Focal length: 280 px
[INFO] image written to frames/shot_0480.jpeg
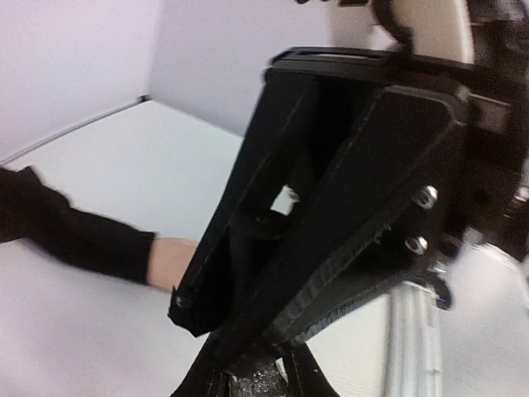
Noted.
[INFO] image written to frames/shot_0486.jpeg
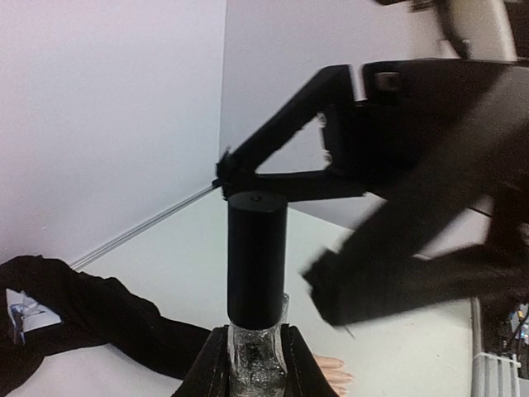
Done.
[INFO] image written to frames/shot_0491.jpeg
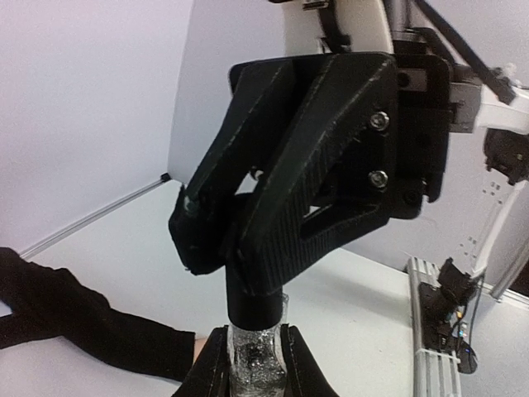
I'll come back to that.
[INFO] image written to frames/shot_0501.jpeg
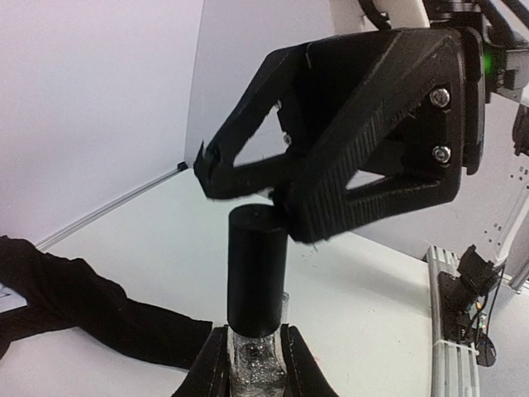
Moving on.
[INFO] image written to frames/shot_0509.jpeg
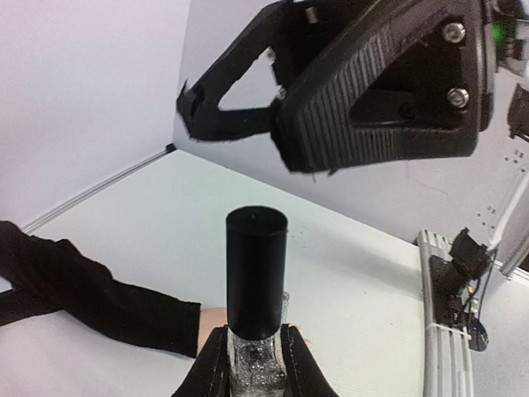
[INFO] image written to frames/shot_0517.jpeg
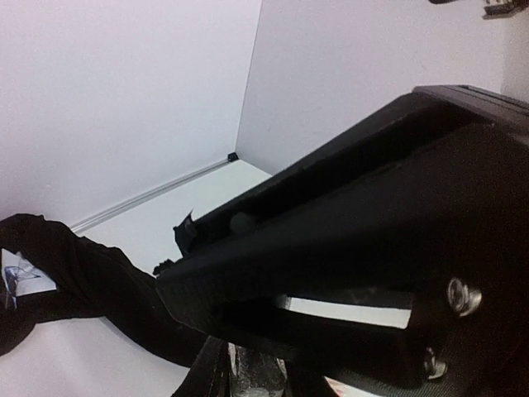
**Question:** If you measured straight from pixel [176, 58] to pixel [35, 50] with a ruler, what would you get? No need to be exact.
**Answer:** 289mm

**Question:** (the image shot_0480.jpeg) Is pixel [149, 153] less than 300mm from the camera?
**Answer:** No

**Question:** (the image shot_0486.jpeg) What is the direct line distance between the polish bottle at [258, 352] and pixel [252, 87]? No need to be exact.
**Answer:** 723mm

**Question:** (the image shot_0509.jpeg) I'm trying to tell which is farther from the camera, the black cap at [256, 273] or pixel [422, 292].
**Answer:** Pixel [422, 292]

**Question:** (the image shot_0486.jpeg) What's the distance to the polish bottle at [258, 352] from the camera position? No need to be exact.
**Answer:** 72mm

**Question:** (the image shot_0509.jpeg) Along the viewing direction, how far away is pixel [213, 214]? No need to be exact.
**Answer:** 570mm

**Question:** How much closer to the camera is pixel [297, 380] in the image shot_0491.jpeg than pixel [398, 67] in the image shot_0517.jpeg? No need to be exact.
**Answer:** 444mm

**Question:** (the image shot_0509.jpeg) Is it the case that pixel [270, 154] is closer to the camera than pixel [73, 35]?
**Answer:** No

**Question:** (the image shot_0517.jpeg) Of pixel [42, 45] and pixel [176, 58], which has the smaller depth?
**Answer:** Pixel [42, 45]

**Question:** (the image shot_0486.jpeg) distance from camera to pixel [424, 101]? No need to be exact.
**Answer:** 90mm

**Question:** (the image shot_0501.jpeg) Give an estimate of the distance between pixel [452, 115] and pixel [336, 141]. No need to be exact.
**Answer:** 49mm

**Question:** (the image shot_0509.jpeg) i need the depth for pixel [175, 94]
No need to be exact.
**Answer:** 751mm

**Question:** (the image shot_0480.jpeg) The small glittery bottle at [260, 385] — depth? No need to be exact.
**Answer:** 69mm

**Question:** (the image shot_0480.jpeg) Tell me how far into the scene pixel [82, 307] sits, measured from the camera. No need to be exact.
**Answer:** 262mm

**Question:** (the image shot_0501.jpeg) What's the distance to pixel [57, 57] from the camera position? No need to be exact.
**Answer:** 366mm

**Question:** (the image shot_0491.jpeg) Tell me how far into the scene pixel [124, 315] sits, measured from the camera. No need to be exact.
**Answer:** 343mm

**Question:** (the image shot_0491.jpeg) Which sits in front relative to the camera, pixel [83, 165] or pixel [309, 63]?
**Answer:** Pixel [309, 63]

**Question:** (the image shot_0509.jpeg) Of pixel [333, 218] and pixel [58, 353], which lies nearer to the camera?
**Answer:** Pixel [58, 353]

